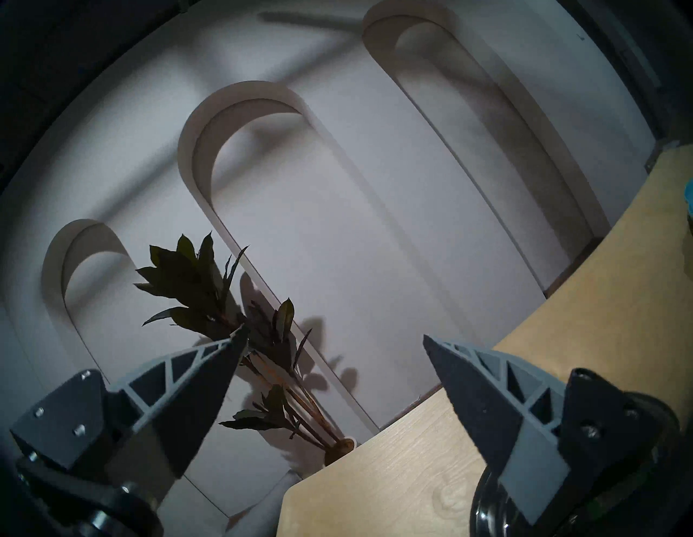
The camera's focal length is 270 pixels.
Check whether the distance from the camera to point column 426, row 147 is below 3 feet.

No.

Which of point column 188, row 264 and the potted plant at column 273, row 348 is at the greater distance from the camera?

The potted plant at column 273, row 348.

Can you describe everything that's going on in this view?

Two dark gripper fingers with grey ribbed sides reach into a tilted view of a dim room. Beyond them are a light wooden surface, a leafy plant, and a pale wall with three rounded arch recesses. Soft shadows fall across the wall, and a bit of something blue shows at the right edge.

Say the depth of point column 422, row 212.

About 4.6 feet.

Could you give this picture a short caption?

Robot gripper facing arched wall niches

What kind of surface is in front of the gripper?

It's a light wooden surface, like a tabletop, with a pale wall behind it.

